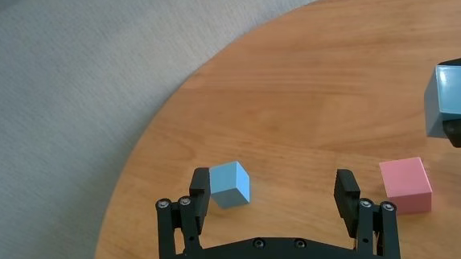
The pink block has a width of 1.2 inches.
